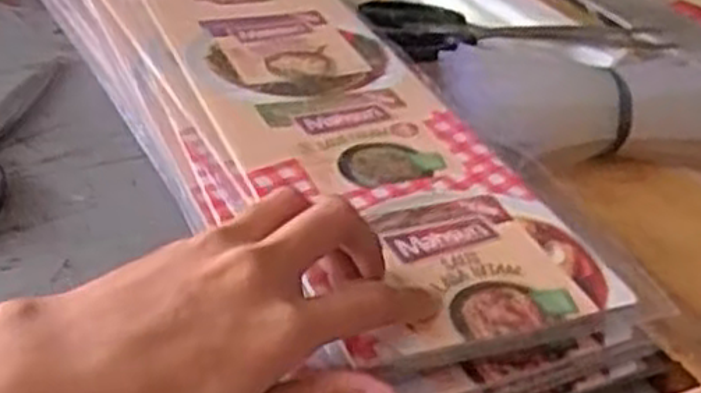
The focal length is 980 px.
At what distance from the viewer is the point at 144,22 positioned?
1.948 feet

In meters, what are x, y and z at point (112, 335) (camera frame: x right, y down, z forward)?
(-0.077, 0.045, 0.309)

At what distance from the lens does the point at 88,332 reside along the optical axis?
30.9 cm

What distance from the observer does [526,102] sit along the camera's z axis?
520 millimetres

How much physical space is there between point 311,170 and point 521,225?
99 mm

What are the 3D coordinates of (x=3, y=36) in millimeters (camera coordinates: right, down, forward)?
(-229, -106, 627)

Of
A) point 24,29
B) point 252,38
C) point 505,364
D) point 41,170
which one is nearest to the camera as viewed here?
point 505,364

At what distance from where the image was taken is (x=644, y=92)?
1.740 ft

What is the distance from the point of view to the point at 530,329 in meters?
0.381

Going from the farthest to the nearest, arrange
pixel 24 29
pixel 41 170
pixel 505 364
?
pixel 24 29, pixel 41 170, pixel 505 364

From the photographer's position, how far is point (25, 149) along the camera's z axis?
0.507m

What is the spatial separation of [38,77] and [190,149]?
5.94 inches

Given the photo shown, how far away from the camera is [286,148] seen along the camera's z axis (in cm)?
46.7

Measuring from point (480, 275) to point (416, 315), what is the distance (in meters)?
0.049

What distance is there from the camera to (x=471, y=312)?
1.262 ft

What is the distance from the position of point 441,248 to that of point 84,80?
28.5 centimetres

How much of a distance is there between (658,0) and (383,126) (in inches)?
13.85

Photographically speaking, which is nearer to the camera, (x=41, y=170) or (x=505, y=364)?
(x=505, y=364)

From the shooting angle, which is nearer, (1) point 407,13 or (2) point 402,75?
(2) point 402,75

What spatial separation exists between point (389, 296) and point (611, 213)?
0.210 m

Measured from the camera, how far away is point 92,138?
0.530 m

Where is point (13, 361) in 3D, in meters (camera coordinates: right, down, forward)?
(-0.107, 0.052, 0.302)
